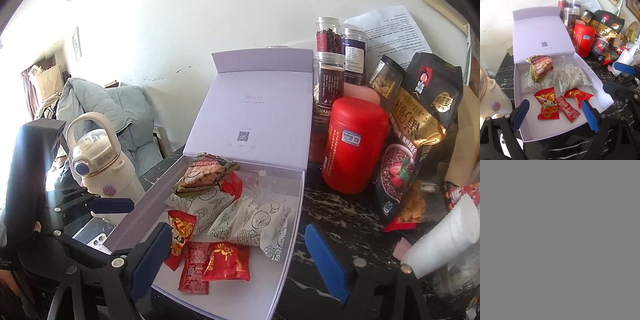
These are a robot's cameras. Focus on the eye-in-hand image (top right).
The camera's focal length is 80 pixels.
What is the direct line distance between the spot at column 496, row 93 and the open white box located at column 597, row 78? 25.1 centimeters
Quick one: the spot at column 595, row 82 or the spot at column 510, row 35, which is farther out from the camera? the spot at column 510, row 35
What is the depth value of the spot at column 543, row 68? 17.7 centimeters
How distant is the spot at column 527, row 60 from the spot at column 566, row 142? 25.3 centimeters
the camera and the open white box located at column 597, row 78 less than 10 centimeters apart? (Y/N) N
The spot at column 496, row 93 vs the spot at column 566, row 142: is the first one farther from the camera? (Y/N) N
